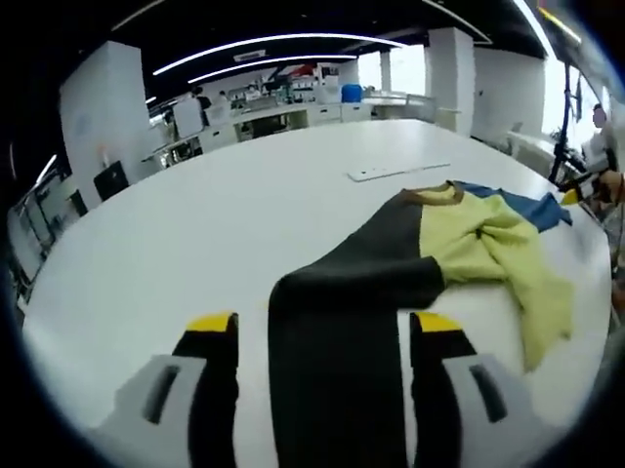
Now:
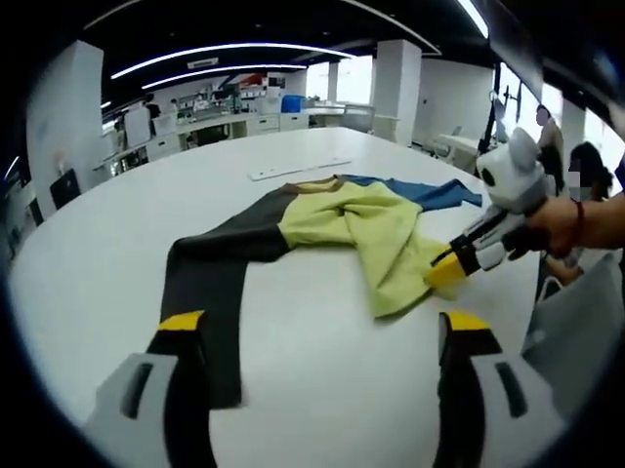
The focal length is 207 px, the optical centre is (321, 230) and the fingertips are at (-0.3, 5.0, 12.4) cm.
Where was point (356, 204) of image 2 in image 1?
[493, 225]
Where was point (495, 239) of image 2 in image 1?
out of view
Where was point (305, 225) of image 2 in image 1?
[456, 256]
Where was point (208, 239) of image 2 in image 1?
[346, 277]
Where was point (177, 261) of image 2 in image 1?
[288, 308]
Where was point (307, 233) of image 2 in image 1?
[466, 269]
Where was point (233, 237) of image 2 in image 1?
[385, 275]
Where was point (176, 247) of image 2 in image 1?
[285, 286]
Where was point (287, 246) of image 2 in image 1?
[443, 286]
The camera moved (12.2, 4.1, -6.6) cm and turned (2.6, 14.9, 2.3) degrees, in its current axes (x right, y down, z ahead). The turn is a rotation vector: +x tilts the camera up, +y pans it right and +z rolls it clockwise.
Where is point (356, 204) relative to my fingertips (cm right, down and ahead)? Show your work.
In image 1: (493, 225)
Lens distortion: too large to triangulate
Estimated depth ~ 34.7 cm
Right of the camera = (x - centre x) * depth / focal length = (356 - 321) * 34.7 / 207 = 5.9 cm
Down from the camera = (y - centre y) * depth / focal length = (204 - 230) * 34.7 / 207 = -4.4 cm
Offset = (right, down, depth) - fingertips = (5.9, -4.4, 34.7) - (-0.3, 5.0, 12.4) = (6.2, -9.4, 22.3) cm
Between the fingers? no
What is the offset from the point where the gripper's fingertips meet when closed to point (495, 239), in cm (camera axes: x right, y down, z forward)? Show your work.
In image 1: out of view, so can't triangulate
Estimated depth ~ 15.2 cm
Right of the camera ~ 17.3 cm
Down from the camera ~ 0.9 cm
Offset = (right, down, depth) - fingertips = (17.3, 0.9, 15.2) - (-0.3, 5.0, 12.4) = (17.6, -4.1, 2.8) cm
Between the fingers? no
